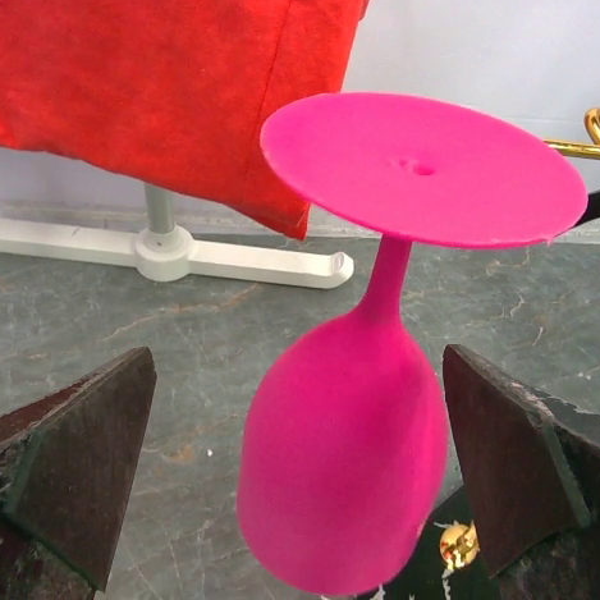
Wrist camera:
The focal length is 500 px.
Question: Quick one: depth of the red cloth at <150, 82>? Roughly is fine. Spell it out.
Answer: twenty-six centimetres

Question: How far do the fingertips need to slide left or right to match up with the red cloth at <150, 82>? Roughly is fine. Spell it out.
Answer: eight centimetres to the left

